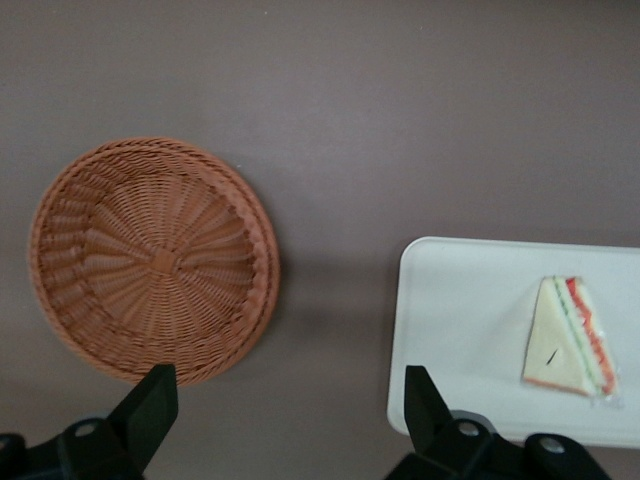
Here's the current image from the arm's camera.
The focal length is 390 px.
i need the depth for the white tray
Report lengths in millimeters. 497 millimeters
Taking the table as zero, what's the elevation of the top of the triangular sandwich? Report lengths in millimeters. 61 millimeters
